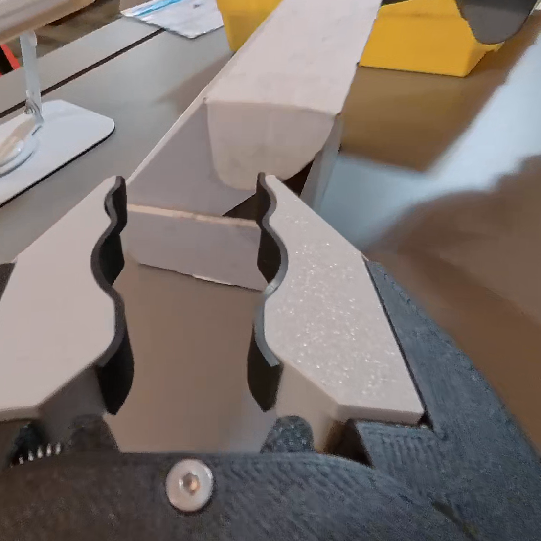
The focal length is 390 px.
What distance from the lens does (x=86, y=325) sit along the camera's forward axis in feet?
0.24

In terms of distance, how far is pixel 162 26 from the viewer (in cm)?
57.4

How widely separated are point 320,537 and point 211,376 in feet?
0.51

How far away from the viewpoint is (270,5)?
0.39 m

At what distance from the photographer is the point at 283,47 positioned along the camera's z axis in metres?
0.16

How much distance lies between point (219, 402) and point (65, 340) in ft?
0.44

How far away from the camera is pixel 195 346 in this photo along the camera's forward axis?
21.3cm

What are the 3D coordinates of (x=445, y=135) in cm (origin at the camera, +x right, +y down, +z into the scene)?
(12.3, -10.2, 30.8)

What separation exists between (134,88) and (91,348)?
1.513 ft

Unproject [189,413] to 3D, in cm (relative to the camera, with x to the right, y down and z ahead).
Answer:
(-4.1, 6.6, 19.2)

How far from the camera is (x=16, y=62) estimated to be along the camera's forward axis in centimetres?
248.7

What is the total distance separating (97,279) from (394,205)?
221 millimetres

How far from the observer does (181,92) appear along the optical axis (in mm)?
414

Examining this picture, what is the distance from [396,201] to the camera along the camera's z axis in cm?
27.0

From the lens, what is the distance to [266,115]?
13.5 centimetres

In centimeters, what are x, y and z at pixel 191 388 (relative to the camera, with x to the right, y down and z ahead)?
(-4.1, 5.7, 19.9)
